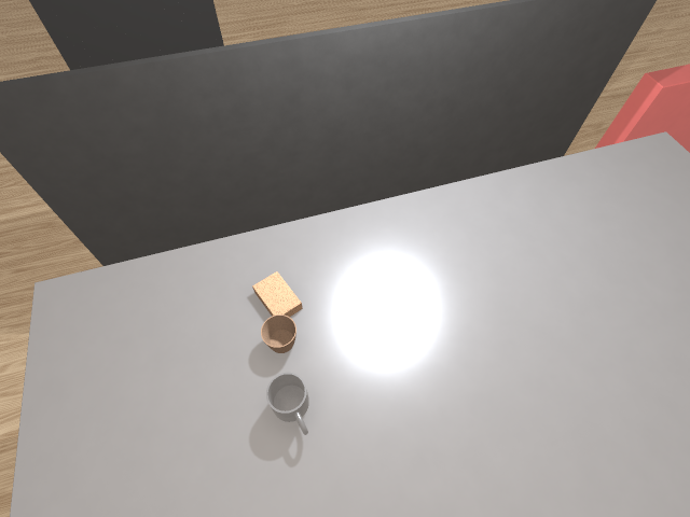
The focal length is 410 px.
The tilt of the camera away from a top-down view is 33°.
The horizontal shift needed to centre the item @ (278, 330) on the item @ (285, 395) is 0.133 metres.
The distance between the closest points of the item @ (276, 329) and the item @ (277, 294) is 0.009 metres.
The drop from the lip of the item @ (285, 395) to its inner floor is 0.072 metres.
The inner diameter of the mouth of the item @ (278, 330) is 0.069 metres.
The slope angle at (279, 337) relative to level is 1°.
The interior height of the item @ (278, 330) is 0.055 metres.
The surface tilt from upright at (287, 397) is 90°.
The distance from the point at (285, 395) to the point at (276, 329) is 0.145 metres.
